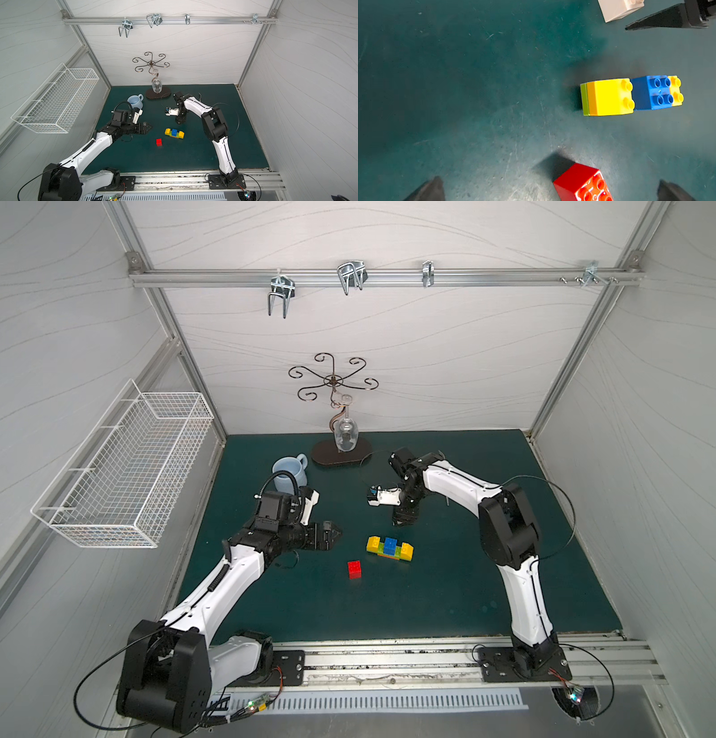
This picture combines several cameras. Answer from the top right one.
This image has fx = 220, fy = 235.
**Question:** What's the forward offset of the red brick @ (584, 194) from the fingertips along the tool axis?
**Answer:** Roughly 59 mm ahead of the tips.

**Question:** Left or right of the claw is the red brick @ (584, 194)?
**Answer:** Confirmed: right.

